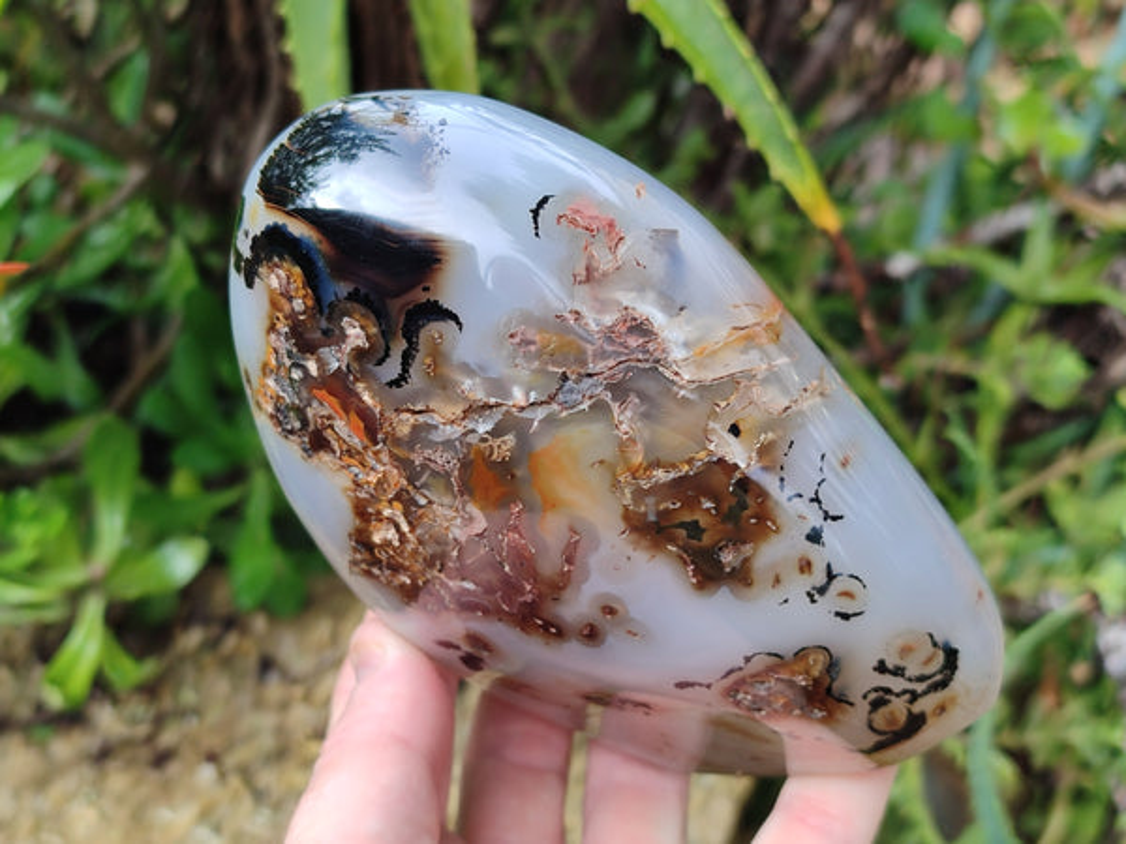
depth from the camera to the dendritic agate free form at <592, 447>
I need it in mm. Roughly 226 millimetres.
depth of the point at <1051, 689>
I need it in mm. Roughly 306 millimetres.
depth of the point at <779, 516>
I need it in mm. Roughly 226 millimetres.
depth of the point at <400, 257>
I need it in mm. Roughly 223 millimetres.
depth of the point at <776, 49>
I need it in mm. Roughly 334 millimetres.
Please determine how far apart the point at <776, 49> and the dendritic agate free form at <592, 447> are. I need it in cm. Approximately 14.2 centimetres.
